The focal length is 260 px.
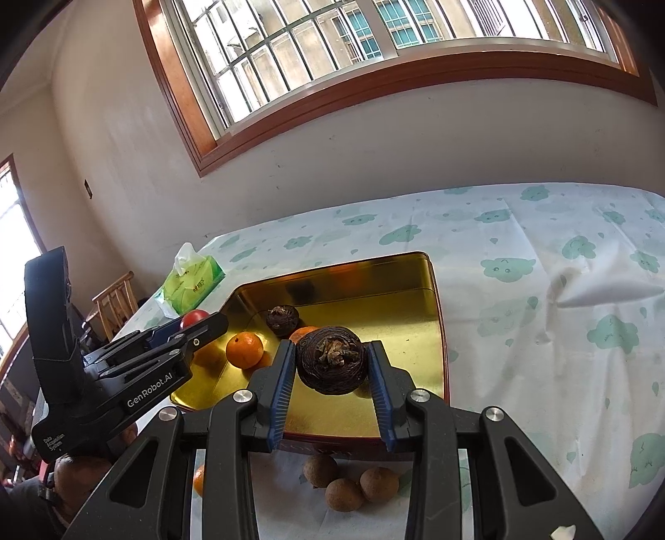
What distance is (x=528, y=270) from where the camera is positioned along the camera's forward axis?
0.215 metres

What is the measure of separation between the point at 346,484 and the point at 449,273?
0.236 m

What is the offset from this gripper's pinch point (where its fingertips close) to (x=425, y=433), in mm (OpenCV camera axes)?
(26, 6, -69)

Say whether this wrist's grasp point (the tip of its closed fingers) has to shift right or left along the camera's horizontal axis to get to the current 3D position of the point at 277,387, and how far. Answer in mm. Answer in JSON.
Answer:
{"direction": "left", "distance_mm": 21}

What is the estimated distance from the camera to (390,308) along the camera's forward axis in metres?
0.262

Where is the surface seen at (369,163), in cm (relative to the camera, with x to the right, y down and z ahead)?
(9.6, -30.2, 59.3)

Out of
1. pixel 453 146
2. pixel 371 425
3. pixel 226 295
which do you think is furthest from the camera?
pixel 453 146

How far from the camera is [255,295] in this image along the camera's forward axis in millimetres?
320

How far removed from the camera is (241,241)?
0.638 metres

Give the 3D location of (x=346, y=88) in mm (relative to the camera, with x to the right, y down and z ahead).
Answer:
(37, -457, 475)

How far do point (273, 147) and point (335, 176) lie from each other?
0.694 feet

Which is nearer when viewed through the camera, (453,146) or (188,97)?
(453,146)

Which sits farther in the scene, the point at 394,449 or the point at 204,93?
the point at 204,93

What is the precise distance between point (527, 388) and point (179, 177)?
4.033ft

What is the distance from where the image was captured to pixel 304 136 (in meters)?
0.610

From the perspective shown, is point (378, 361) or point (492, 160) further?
point (492, 160)

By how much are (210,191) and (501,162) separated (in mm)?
970

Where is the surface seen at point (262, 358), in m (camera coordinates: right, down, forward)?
(-0.075, 0.083, 0.266)

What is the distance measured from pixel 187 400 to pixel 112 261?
301.3cm

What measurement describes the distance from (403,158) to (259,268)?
1.380ft

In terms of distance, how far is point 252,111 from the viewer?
81.5 cm

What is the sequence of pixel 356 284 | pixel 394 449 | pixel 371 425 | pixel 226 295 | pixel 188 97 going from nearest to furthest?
pixel 394 449 → pixel 371 425 → pixel 356 284 → pixel 226 295 → pixel 188 97

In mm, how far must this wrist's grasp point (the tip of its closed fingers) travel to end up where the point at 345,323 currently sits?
140

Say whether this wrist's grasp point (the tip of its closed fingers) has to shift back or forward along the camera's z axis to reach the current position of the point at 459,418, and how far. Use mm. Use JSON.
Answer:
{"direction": "back", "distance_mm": 61}

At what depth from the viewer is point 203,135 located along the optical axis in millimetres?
765

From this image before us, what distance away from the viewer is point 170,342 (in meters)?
0.143

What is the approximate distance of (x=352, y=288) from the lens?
0.285 meters
